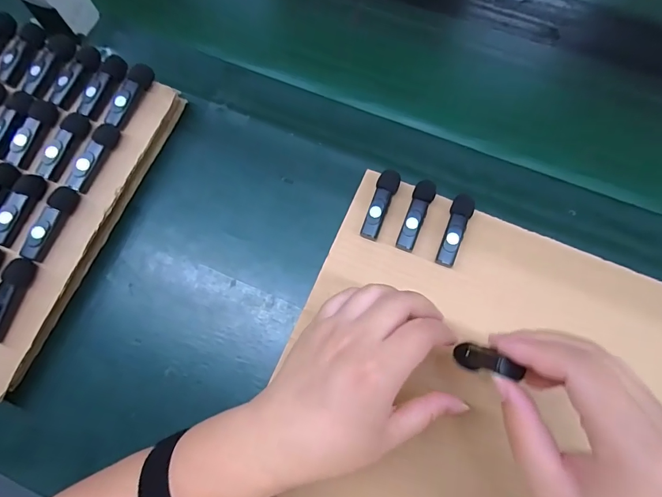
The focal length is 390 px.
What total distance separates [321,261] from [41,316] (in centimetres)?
22.8

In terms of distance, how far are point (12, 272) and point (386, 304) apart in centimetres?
29.4

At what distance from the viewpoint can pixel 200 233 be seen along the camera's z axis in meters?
0.359

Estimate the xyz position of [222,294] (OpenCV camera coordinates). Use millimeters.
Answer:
(-94, 39, 344)

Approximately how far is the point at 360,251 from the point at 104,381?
0.237 m

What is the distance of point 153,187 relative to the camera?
14.76 inches

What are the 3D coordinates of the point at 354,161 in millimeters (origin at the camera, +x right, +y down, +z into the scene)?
(22, -83, 369)

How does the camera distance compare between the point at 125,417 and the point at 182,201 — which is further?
the point at 182,201

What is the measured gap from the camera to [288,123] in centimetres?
38.4

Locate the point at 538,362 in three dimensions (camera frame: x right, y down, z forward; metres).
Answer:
(0.102, 0.056, 0.191)

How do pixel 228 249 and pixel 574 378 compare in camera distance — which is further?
pixel 228 249

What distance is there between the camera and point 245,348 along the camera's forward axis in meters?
0.331

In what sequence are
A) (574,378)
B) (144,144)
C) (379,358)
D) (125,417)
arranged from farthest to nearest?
(144,144) → (125,417) → (379,358) → (574,378)

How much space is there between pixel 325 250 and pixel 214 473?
0.600 ft

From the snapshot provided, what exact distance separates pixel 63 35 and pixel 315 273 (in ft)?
1.084

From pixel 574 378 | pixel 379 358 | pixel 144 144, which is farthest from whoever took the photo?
pixel 144 144

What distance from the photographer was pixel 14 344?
12.52 inches

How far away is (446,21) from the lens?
43.0 cm

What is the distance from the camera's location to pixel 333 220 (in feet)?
1.156

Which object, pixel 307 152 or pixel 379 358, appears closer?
pixel 379 358

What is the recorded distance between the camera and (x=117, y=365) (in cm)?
33.3

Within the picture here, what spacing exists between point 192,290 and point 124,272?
0.066m

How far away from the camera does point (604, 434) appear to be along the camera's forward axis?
0.165 metres
